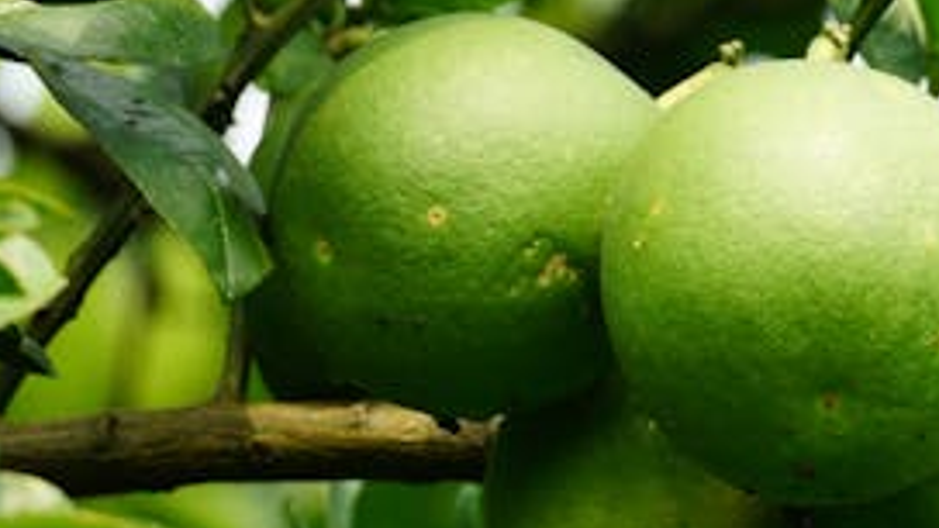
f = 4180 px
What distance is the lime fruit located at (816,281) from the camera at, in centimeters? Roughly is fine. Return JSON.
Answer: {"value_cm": 75}
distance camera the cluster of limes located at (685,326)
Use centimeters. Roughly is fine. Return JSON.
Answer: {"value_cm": 76}
